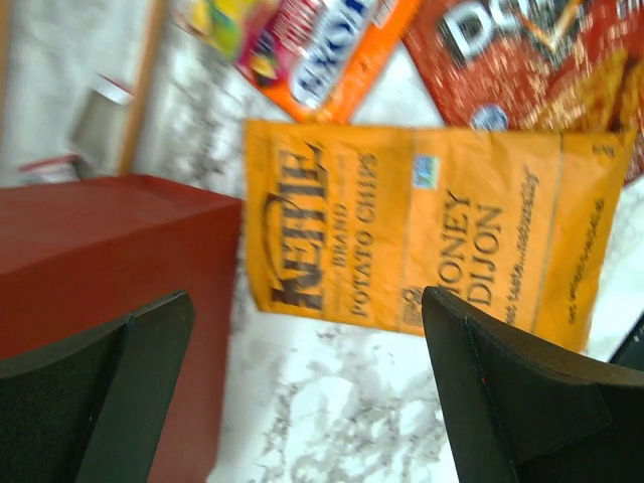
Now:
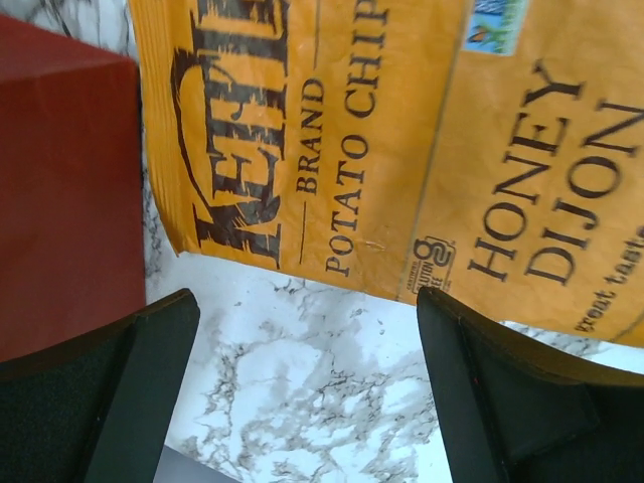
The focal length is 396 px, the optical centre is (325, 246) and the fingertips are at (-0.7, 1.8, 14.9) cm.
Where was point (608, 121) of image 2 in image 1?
[484, 214]
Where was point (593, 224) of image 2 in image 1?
[492, 268]
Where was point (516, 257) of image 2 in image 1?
[460, 292]
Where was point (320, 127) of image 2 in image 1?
[344, 229]
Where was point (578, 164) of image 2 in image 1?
[477, 237]
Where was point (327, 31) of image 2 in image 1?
[345, 182]
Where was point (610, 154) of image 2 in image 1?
[490, 231]
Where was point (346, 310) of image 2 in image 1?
[367, 347]
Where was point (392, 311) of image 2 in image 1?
[397, 343]
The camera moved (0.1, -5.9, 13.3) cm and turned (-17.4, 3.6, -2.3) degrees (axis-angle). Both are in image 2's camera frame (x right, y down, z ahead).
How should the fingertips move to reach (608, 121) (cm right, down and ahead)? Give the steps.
Same point in image 1: (484, 214)
Lens distortion: small
Without the rotation = (484, 214) rotated by (17.4, -3.6, 2.3) degrees = (469, 95)
Disparity in x = 469 - 608 = -139 px
Pixels from centre = 469 - 325 = 144 px
Depth = (focal length * move right - pixels from centre * move ahead) / disparity = (396 * 0.1 - 144 * 13.3) / (-139) = (39.6 - 1915.2) / (-139) = -1875.6 / (-139) = 13.5 cm
Right of the camera ≈ 9.8 cm
Down from the camera ≈ -4.3 cm
Offset = (right, down, depth) - fingertips = (9.8, -4.3, 13.5) - (-0.7, 1.8, 14.9) = (10.5, -6.1, -1.4) cm
Would closing now pinch that exact spot? no
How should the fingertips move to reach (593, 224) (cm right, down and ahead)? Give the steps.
Same point in image 1: (492, 268)
Lens distortion: small
Without the rotation = (492, 268) rotated by (17.4, -3.6, 2.3) degrees = (469, 153)
Disparity in x = 469 - 593 = -124 px
Pixels from centre = 469 - 325 = 144 px
Depth = (focal length * move right - pixels from centre * move ahead) / disparity = (396 * 0.1 - 144 * 13.3) / (-124) = (39.6 - 1915.2) / (-124) = -1875.6 / (-124) = 15.1 cm
Right of the camera = (x - centre x) * depth / focal length = (593 - 325) * 15.1 / 396 = 10.2 cm
Down from the camera = (y - centre y) * depth / focal length = (224 - 246) * 15.1 / 396 = -0.8 cm
Offset = (right, down, depth) - fingertips = (10.2, -0.8, 15.1) - (-0.7, 1.8, 14.9) = (10.9, -2.6, 0.2) cm
Would closing now pinch that exact spot? no
